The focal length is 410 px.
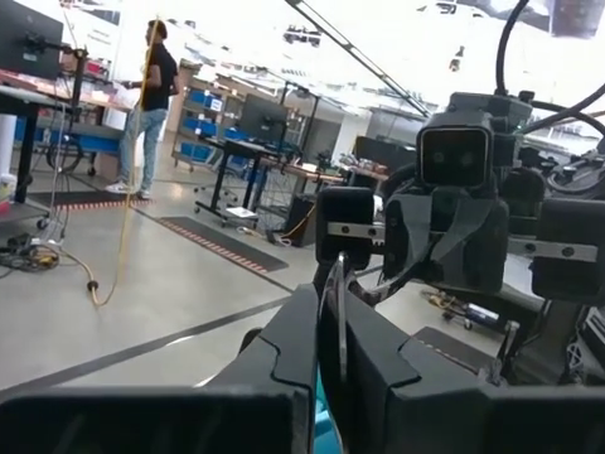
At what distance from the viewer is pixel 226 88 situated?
18.168 feet

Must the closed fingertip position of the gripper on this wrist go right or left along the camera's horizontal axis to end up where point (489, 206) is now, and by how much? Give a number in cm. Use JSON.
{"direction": "right", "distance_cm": 10.8}

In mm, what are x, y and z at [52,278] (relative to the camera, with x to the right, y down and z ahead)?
(-1499, 306, 2365)

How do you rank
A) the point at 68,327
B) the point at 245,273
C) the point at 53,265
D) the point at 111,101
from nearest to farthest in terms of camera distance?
the point at 68,327
the point at 53,265
the point at 245,273
the point at 111,101

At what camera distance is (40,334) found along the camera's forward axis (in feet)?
6.069

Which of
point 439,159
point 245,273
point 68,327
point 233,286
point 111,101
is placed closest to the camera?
point 439,159

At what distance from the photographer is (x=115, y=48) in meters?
4.751

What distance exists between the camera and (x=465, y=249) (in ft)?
0.845

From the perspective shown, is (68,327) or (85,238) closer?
(68,327)

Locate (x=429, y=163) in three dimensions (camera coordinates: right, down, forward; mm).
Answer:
(90, -45, 294)

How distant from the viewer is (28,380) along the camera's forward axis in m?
1.565

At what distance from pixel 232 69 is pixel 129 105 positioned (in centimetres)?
158.9

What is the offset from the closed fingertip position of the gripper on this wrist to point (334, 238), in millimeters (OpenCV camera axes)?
(19, -11, 202)

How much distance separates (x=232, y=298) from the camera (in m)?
2.839

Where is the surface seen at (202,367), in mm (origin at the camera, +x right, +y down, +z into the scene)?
(-495, 693, 1985)

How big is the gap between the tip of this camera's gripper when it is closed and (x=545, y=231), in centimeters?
20.9

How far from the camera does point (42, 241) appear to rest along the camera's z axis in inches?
105.71

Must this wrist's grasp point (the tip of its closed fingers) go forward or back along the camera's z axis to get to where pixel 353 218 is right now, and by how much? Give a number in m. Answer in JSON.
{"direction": "forward", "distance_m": 0.195}

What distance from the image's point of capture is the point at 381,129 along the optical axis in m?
5.654

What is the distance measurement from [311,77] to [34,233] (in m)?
3.980

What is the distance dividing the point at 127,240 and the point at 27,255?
2.765 ft

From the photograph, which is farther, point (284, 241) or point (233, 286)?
point (284, 241)

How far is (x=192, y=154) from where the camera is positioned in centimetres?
572.5

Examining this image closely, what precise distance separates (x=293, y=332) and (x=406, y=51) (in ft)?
18.550

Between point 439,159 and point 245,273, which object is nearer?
point 439,159

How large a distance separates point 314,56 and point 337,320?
583.4cm

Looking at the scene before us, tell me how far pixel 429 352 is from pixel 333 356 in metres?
0.025
